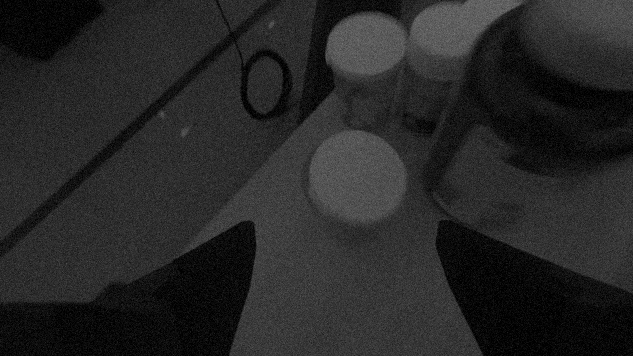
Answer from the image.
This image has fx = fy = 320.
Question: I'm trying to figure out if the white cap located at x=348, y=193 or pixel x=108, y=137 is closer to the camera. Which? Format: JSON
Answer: {"result": "white cap located at x=348, y=193"}

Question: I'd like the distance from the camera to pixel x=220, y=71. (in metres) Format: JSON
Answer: {"result_m": 1.58}

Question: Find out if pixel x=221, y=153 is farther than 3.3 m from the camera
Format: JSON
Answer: {"result": false}

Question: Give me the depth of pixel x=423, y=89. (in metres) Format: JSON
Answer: {"result_m": 0.18}

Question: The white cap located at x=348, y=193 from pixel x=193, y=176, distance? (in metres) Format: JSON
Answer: {"result_m": 1.35}

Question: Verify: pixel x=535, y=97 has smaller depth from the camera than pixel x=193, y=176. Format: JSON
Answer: {"result": true}

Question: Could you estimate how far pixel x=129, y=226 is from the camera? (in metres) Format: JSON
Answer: {"result_m": 1.32}

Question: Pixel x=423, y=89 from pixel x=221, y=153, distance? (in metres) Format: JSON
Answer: {"result_m": 1.32}

